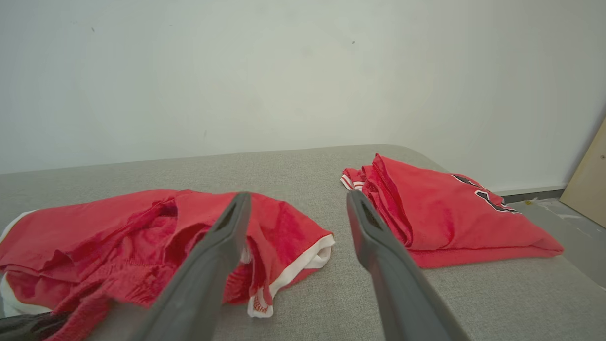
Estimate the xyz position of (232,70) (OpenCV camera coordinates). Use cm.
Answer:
(-16.8, -23.5, 59.4)

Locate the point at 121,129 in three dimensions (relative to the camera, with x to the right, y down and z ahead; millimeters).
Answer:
(-456, -103, 613)

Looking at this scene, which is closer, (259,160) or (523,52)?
(259,160)

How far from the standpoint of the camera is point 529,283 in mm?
214

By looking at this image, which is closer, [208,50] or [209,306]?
[209,306]

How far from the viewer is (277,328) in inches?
7.11

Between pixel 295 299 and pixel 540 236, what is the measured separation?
0.279m

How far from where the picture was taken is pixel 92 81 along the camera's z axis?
1.843 ft

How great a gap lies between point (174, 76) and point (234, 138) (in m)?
0.192

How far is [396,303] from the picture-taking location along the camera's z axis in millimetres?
62

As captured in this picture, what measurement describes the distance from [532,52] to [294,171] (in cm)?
79.5

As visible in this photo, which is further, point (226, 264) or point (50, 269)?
point (50, 269)

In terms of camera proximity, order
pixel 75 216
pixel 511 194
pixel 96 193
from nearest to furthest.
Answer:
pixel 75 216 < pixel 96 193 < pixel 511 194

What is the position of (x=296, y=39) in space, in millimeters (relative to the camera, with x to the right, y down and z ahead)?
(-14, -303, 586)

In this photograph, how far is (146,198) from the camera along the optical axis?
269 mm

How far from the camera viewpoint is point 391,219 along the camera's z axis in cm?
24.7

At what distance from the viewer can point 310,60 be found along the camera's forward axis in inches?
23.91

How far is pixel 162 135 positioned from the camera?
0.631 metres

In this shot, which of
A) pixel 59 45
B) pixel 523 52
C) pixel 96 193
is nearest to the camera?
pixel 96 193

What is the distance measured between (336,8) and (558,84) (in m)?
0.745

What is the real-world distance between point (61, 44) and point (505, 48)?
1085mm

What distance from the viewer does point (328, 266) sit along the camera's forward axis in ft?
0.752

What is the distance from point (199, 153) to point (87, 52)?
31.4 cm
